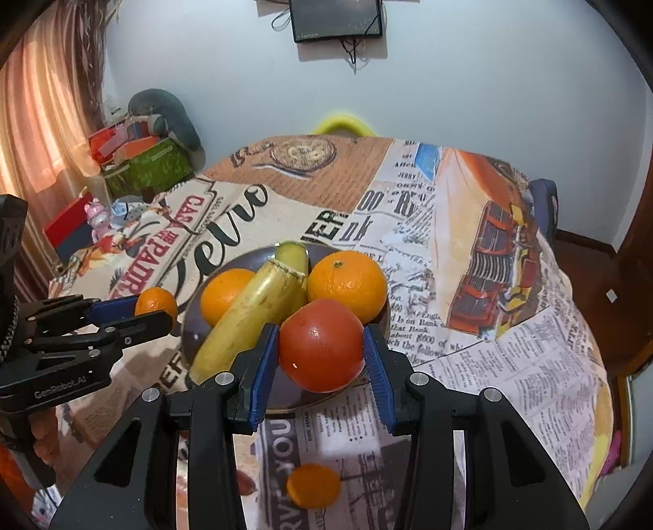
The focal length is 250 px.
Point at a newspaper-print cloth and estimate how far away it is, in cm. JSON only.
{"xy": [484, 312], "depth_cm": 20.7}
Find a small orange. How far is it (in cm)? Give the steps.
Position in the image: (347, 277)
Edge pixels: (313, 267), (385, 298)
Span in pixels = √((385 − 313)² + (298 − 267)²) = 78 px
Actual span ≈ 6.3 cm
Distance = focal length × actual span / span in pixels = 250 × 6.3 / 78 = 20.2 cm
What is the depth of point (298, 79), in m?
0.965
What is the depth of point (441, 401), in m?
0.061
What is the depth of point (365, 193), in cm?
38.6
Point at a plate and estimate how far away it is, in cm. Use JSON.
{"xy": [286, 396], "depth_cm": 16.7}
